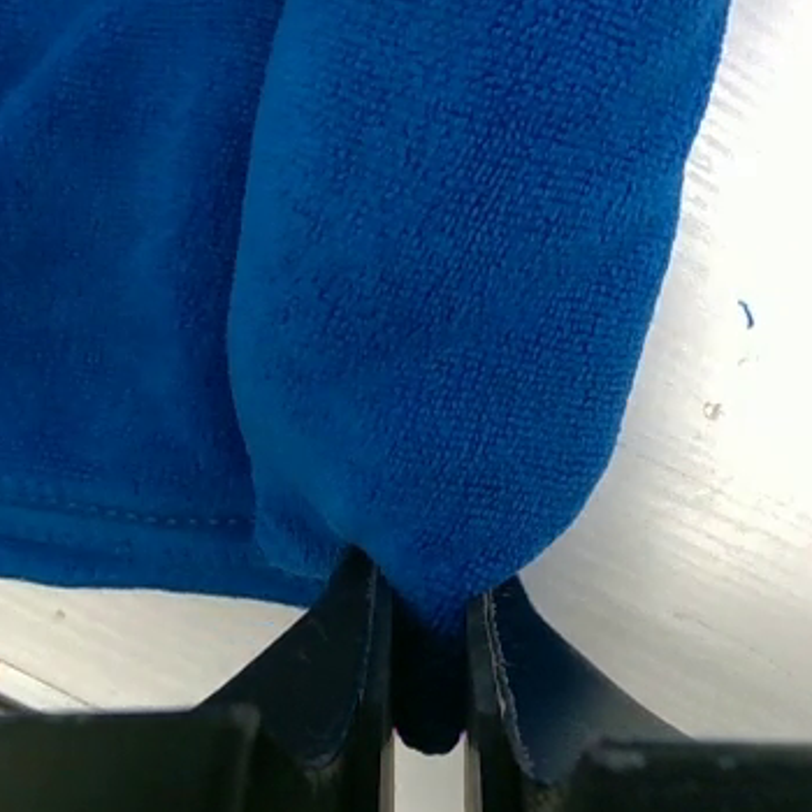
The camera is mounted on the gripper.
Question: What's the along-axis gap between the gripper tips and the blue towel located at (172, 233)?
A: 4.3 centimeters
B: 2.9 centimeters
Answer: A

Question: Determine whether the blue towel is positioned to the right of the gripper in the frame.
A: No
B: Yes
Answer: A

